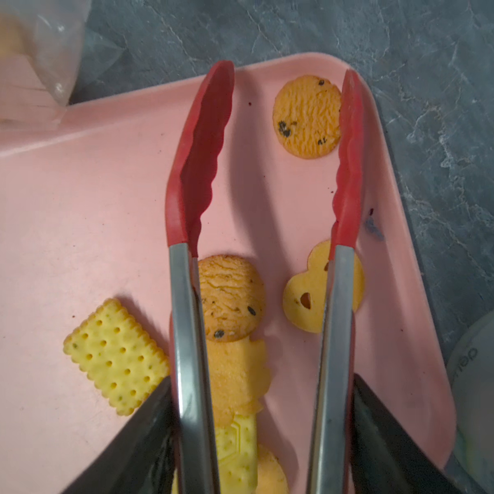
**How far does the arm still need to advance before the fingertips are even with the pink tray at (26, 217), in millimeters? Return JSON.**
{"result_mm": 71}

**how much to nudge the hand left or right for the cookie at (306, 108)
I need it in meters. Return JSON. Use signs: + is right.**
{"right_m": 0.022}

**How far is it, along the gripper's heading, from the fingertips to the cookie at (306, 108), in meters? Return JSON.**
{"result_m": 0.104}

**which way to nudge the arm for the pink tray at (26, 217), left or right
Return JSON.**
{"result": "left"}

